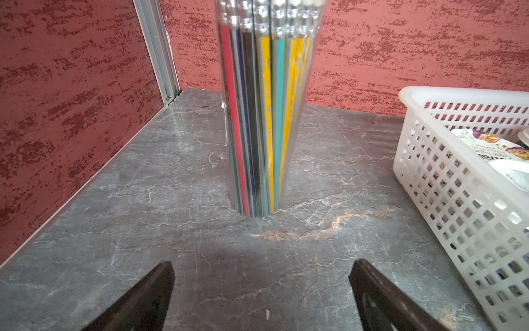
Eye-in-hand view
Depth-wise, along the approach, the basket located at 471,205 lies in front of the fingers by 7cm.
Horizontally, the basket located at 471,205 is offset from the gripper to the right.
